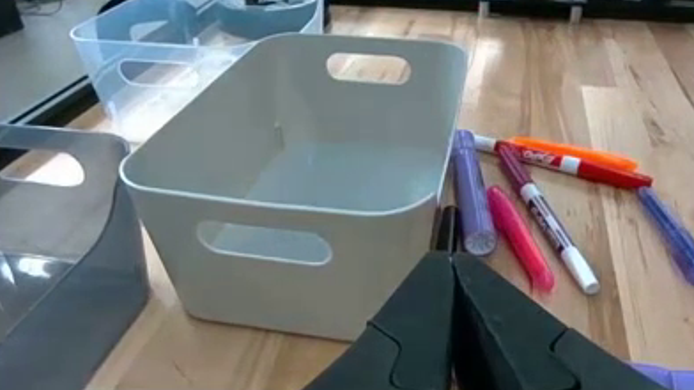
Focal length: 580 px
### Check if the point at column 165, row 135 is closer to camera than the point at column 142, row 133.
Yes.

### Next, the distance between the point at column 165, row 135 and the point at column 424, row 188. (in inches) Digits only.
6.9

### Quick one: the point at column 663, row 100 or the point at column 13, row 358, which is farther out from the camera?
point at column 663, row 100

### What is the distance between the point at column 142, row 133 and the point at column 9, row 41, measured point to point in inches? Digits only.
138.6

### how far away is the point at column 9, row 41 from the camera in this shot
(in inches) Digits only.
134.7

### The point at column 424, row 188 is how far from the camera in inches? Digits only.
15.6

